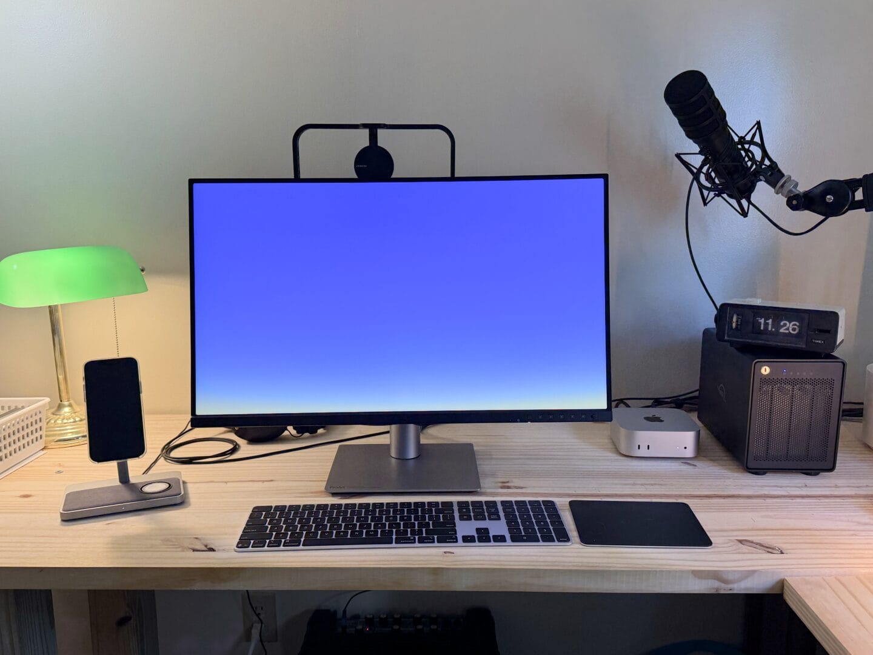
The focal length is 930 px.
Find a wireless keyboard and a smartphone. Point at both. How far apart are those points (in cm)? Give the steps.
Wireless keyboard: at (402, 524), depth ≈ 118.3 cm
Smartphone: at (114, 410), depth ≈ 125.7 cm
Gap in the image plane ≈ 41.5 cm
Depth gap = 125.7 − 118.3 = 7.4 cm
Distance = √(gap in the image plane² + depth gap²) = √(41.5² + 7.4²) = 42.2 cm
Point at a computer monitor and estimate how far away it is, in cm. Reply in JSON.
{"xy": [399, 311], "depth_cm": 129.3}
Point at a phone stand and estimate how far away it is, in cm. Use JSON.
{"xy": [122, 494], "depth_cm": 125.5}
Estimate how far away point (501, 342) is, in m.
1.304
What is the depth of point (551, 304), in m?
1.300
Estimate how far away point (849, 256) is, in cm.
160.6
